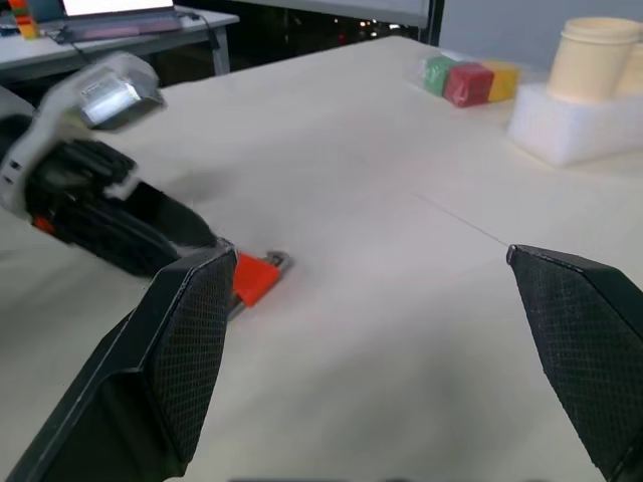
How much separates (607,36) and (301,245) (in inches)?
12.15

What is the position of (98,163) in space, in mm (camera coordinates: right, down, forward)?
(-118, -42, 213)

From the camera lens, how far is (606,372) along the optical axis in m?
0.067

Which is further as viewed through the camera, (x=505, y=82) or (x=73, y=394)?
(x=505, y=82)

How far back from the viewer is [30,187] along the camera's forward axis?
0.209 m

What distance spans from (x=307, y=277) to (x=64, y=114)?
0.166 meters

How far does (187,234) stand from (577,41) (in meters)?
0.362

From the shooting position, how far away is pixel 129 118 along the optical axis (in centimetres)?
21.4

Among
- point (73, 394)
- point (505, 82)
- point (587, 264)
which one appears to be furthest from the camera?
point (505, 82)

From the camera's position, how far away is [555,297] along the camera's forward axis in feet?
0.270

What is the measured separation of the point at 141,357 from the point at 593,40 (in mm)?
420

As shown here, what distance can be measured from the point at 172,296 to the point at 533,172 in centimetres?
38.5

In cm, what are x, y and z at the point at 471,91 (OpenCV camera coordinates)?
(18.5, -17.8, 47.1)

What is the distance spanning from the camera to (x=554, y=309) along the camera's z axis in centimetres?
8.3

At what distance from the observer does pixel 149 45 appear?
0.965 meters

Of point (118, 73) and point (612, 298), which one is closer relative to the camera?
point (612, 298)

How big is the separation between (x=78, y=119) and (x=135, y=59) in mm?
45

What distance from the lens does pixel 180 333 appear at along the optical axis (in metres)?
0.067

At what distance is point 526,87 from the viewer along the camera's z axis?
0.396 m

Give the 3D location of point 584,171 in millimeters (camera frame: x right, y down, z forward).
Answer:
(250, -65, 366)

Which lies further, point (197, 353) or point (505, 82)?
point (505, 82)

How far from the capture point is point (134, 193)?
24.4 centimetres

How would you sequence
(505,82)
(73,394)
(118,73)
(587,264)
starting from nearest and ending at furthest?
(73,394), (587,264), (118,73), (505,82)
